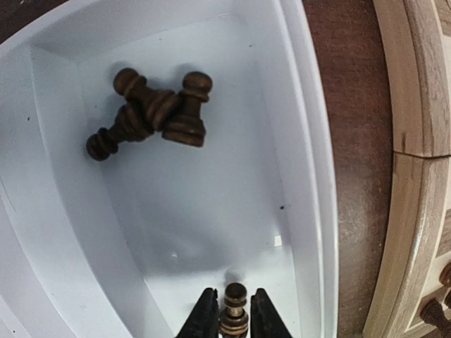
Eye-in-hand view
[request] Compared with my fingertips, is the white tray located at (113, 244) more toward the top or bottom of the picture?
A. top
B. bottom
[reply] A
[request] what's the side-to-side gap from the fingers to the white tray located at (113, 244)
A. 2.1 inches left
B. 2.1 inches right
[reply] A
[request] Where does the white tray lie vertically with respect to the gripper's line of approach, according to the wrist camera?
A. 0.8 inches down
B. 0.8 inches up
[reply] B
